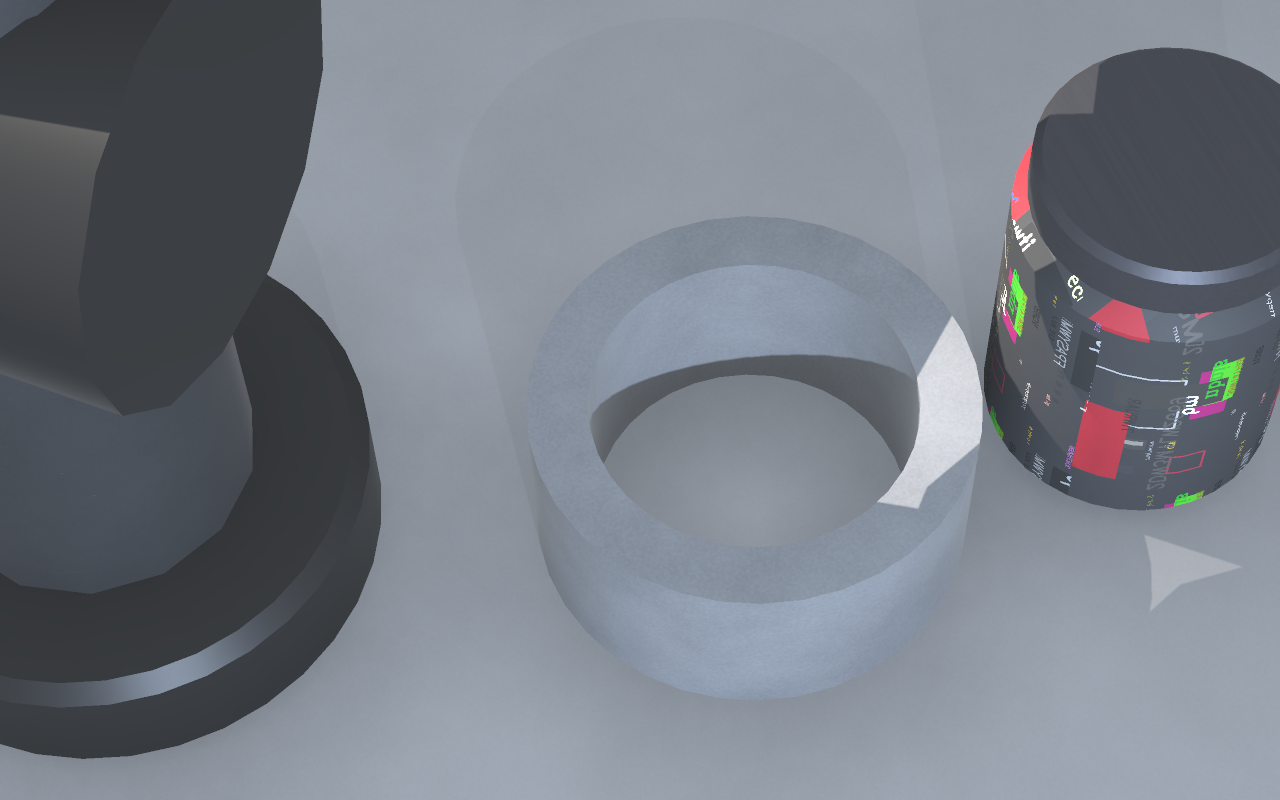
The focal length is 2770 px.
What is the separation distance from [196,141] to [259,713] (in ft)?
0.599

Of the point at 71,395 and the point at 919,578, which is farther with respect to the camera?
the point at 919,578

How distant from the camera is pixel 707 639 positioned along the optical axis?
2.038 ft

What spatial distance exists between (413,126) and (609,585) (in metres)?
0.170

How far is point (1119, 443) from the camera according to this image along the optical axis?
2.095 ft

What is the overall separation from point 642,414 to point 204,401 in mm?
130

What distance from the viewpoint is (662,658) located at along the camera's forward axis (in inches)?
25.07

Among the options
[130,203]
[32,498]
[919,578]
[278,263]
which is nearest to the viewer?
[130,203]

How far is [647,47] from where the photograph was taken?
0.749 metres

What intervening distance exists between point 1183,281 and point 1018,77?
0.166 meters

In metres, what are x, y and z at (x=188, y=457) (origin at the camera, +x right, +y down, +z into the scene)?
(-0.098, 0.013, 0.601)

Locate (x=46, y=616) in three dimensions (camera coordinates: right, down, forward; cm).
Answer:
(-13.3, 4.9, 62.0)

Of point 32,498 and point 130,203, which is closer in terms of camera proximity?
point 130,203

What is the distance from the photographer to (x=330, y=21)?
2.480 feet

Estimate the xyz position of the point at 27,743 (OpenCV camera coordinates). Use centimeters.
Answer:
(-14.0, 7.9, 63.2)

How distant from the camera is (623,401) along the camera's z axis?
0.673m

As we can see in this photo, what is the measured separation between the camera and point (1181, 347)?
1.976ft

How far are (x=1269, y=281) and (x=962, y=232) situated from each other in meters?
0.132

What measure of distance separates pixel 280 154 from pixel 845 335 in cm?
16.9

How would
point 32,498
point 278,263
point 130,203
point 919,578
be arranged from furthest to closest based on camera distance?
point 278,263
point 919,578
point 32,498
point 130,203

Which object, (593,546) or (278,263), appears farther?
(278,263)

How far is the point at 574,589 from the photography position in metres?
0.643

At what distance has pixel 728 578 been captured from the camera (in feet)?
1.992
